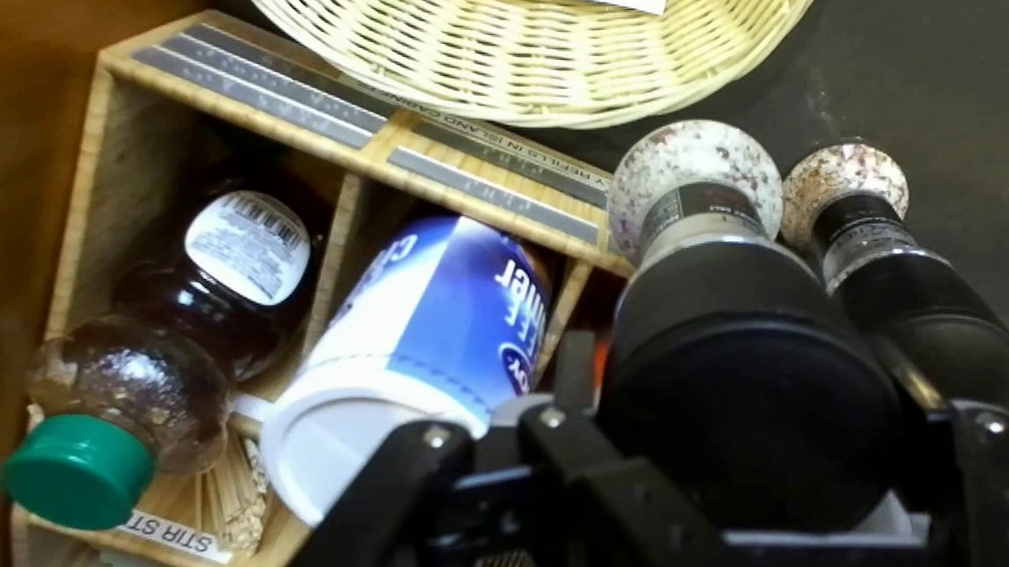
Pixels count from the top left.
Taking its longest dimension, the bottle at <132, 380> measures about 17 cm.
The wicker basket appears at a camera distance of 30 cm.
